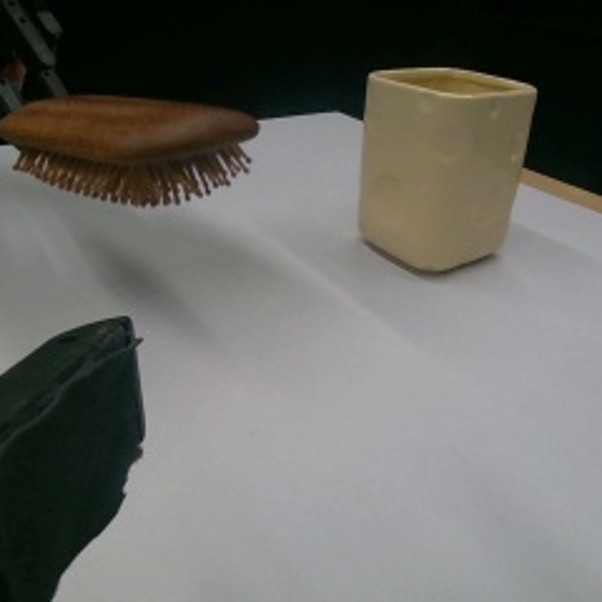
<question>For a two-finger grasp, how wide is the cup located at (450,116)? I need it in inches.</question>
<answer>about 3.8 in</answer>
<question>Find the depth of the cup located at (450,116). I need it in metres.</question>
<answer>about 0.288 m</answer>
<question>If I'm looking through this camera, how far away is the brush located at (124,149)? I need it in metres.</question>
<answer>about 0.234 m</answer>
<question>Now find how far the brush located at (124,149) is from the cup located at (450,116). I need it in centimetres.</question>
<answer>about 16.3 cm</answer>
